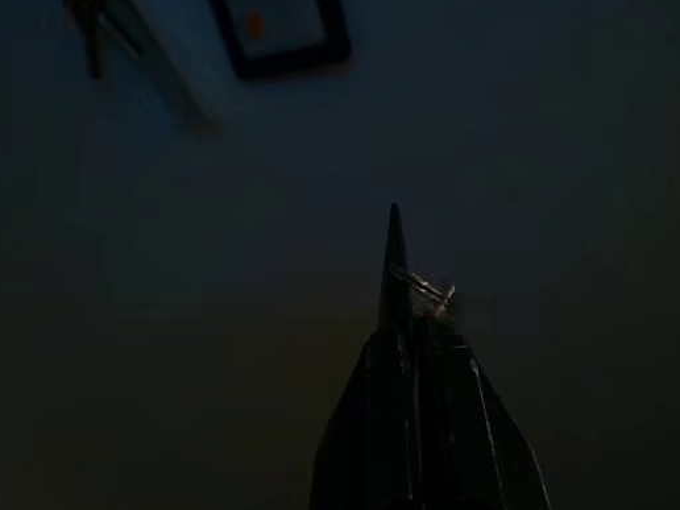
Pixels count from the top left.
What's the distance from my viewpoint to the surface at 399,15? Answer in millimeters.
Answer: around 259 mm
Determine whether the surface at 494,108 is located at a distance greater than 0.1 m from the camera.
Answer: yep
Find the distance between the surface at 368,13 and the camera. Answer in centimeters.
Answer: around 26.0 cm
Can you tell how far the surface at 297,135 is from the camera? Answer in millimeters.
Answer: around 306 mm
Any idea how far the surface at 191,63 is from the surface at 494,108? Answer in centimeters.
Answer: around 16.4 cm
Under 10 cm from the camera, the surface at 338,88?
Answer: nope
